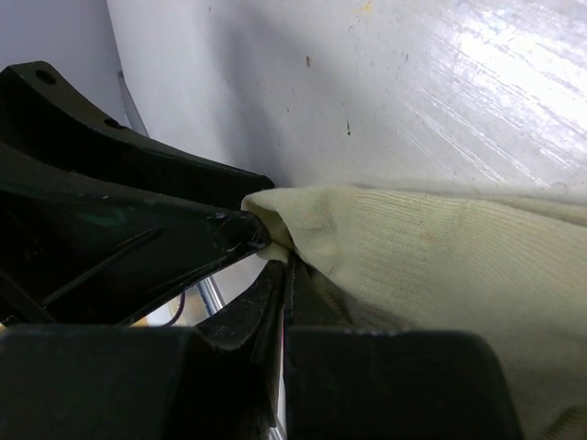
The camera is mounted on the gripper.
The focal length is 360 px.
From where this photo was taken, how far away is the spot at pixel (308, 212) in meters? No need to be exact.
It's 0.11 m away.
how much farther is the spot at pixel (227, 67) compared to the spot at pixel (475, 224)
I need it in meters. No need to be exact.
That's about 0.10 m.
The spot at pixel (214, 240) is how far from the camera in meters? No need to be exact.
The spot at pixel (214, 240) sits about 0.12 m away.
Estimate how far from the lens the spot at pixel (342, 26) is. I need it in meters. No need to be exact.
Roughly 0.09 m from the viewpoint.
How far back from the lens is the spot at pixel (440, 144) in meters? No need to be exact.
It's about 0.08 m away.
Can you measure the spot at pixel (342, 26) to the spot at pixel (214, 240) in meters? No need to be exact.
Somewhere around 0.08 m.
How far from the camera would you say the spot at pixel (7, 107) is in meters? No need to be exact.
It's 0.14 m away.
